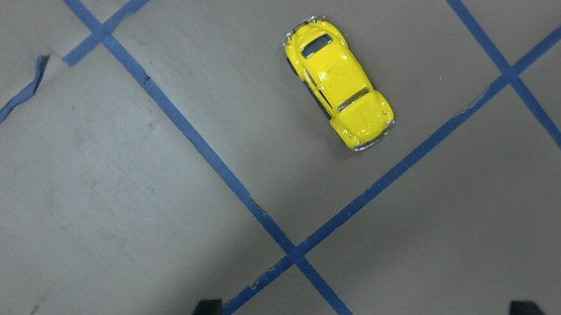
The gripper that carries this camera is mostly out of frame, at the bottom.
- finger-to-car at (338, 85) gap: 218 millimeters
